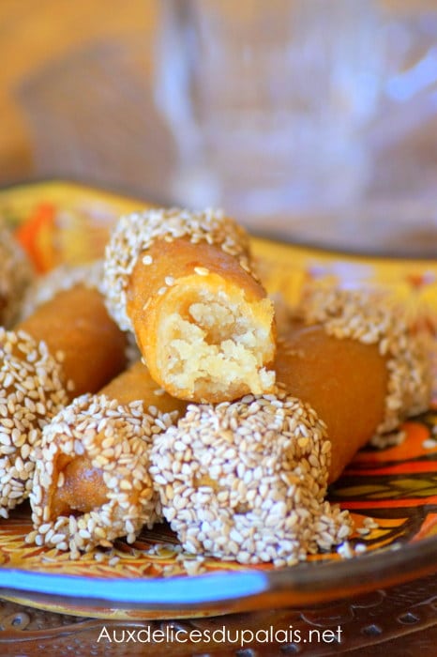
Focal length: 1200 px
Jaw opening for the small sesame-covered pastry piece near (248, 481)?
26 mm
